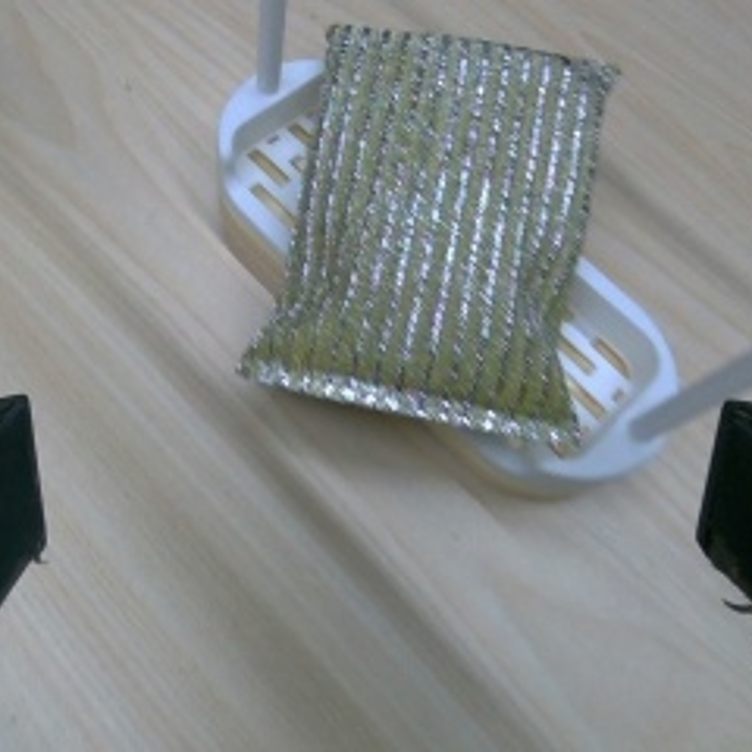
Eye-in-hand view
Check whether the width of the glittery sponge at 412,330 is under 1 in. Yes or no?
No.
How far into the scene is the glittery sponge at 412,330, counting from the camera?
Around 188 mm.
